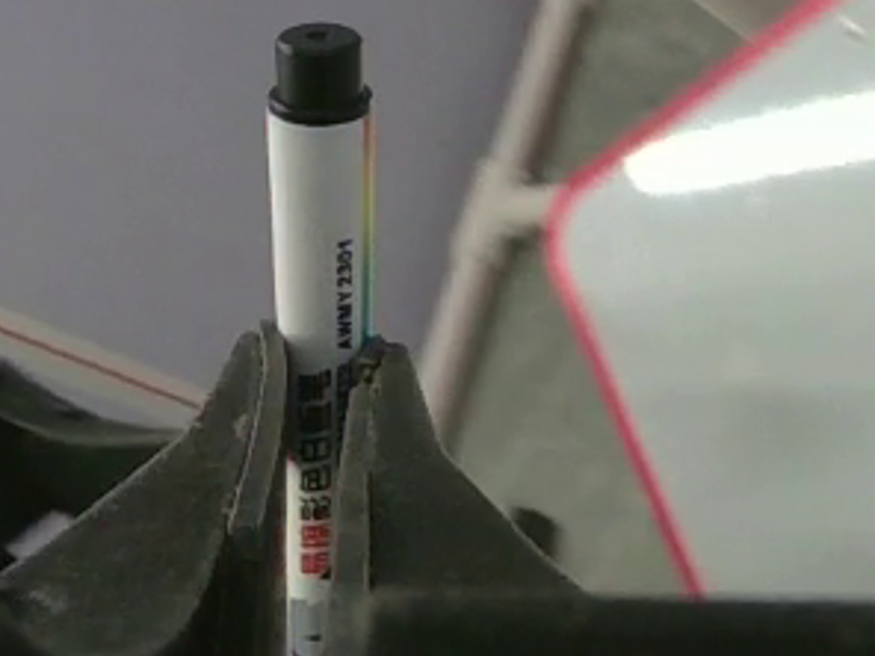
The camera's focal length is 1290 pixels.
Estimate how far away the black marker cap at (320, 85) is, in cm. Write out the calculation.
True size ~ 1.0 cm
Endpoints: (320, 25), (320, 125)
Size in pixels = 125 - 25 = 100 px
Distance = focal length * true size / size in pixels = 1290 * 1.0 / 100 = 12.9 cm
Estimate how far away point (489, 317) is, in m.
0.82
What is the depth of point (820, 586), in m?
0.39
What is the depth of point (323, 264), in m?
0.14
